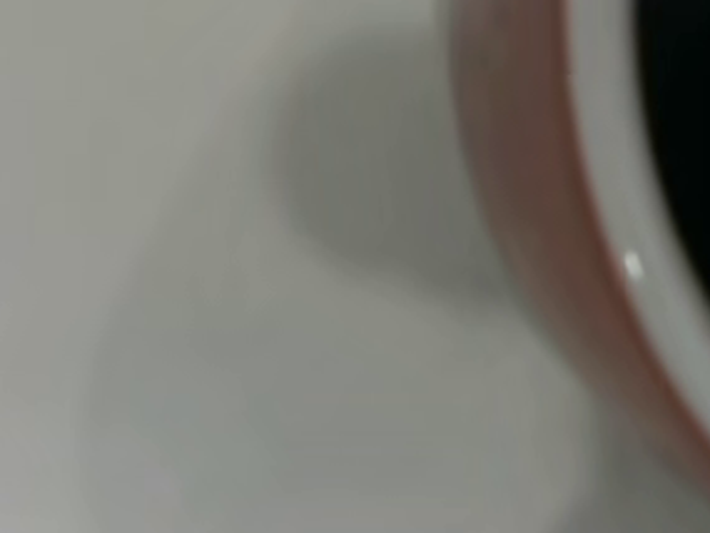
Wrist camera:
Where along the depth axis is the point at (x=103, y=83), counting from the camera? Reply in plain English.
From where the picture was taken, the point at (x=103, y=83) is about 183 millimeters away.
What depth does the camera see the point at (x=232, y=250) at? Reply in plain English.
From the lens, the point at (x=232, y=250) is about 182 millimeters away.
depth from camera for the point at (x=551, y=454)
Reply in plain English.
From the lens, the point at (x=551, y=454) is about 178 millimeters away.
Find the depth of the point at (x=113, y=215). Reply in plain English.
From where the picture was taken, the point at (x=113, y=215) is about 184 millimeters away.
Find the depth of the point at (x=125, y=110). Reply in plain English.
From where the picture was taken, the point at (x=125, y=110) is about 183 millimeters away.
